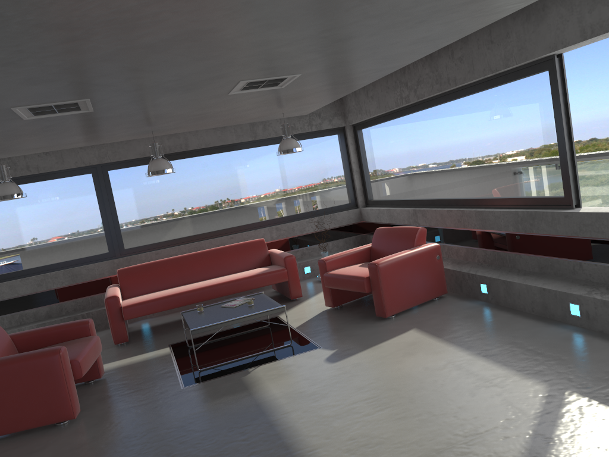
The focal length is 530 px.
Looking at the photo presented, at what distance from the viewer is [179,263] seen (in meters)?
7.77

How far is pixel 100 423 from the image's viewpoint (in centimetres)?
446

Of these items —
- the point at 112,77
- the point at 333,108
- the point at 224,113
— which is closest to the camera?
the point at 112,77

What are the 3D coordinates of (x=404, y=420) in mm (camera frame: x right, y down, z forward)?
(683, 1311, 3595)

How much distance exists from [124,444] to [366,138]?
6561 mm

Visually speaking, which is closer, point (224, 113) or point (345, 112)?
point (224, 113)

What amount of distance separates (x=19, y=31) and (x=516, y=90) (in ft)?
15.9

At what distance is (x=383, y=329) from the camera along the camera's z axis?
18.3 feet

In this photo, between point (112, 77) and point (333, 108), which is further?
point (333, 108)

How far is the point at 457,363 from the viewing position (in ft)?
14.4

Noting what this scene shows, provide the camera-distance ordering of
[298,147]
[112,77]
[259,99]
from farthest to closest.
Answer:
[298,147] → [259,99] → [112,77]

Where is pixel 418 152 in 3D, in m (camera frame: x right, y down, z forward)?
(1.66, -1.11, 7.70)

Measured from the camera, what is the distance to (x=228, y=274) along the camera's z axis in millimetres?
7911

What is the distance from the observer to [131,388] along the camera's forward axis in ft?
17.0

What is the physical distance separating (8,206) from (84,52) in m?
5.94

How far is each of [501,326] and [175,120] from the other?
4.22 m

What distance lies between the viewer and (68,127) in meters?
5.35

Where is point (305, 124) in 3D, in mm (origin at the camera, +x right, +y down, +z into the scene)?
(26, -1801, 9152)

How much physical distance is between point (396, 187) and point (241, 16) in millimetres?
6036

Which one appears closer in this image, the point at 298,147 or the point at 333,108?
the point at 298,147

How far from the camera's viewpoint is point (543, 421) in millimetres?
3280

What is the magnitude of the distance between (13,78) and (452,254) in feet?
18.2

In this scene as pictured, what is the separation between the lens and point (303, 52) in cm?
386
